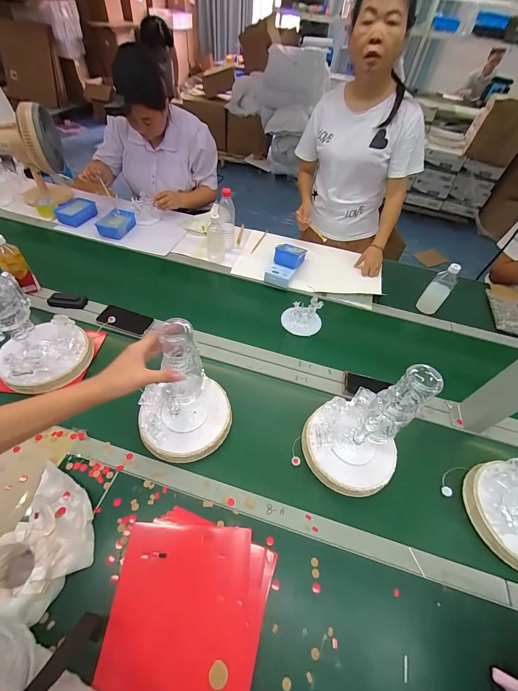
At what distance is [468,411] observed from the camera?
0.732 metres

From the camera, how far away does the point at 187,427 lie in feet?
2.114

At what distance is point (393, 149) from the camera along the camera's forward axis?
93.9cm

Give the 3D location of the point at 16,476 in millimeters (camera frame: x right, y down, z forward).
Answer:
(-500, 271, 587)

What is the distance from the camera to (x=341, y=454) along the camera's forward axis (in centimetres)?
62.8

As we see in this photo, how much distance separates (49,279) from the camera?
1.067 m

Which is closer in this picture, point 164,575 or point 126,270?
point 164,575

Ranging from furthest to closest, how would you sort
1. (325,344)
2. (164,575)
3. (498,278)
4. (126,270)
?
1. (498,278)
2. (126,270)
3. (325,344)
4. (164,575)

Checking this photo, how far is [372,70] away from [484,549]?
4.089 feet

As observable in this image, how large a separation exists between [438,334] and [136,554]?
3.411 ft

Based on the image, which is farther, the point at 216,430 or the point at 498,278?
the point at 498,278

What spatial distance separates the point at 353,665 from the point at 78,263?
1365mm

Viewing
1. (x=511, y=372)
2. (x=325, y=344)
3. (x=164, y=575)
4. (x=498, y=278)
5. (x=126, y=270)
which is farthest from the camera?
(x=498, y=278)

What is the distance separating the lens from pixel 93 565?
0.515 metres

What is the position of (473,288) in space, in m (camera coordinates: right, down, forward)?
(0.841, -0.223, 1.118)

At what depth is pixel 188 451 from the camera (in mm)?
614

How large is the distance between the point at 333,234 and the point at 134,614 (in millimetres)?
1259

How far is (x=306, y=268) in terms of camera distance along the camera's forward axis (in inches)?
44.78

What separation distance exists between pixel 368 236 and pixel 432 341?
0.502 meters

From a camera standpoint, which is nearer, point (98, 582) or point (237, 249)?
point (98, 582)

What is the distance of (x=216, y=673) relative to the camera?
16.93 inches

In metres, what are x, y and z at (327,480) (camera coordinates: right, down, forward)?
(0.149, 0.293, 0.619)

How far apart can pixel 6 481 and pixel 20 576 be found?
0.611 feet
